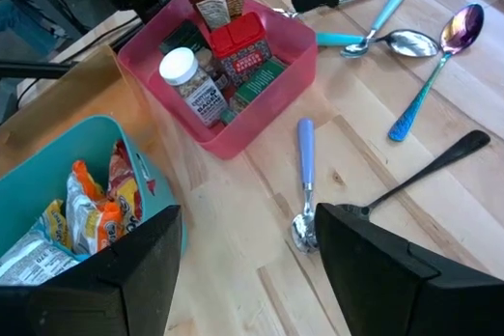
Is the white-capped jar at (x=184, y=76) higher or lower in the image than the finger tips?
higher
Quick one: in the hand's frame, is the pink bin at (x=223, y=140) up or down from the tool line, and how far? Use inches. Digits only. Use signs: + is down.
1.6
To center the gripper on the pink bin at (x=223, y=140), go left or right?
left
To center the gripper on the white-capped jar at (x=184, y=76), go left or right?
left
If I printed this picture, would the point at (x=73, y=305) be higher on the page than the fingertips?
no
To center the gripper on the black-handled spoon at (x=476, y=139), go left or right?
right
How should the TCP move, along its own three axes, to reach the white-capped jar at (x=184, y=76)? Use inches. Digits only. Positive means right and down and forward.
-2.2, -1.1, 10.5
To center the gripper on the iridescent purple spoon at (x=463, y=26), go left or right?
right
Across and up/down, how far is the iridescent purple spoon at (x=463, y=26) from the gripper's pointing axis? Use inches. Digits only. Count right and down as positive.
9.9, -3.2
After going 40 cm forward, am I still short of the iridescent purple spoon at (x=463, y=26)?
no
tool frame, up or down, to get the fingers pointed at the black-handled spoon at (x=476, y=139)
down
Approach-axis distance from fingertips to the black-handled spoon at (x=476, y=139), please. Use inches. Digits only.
8.0
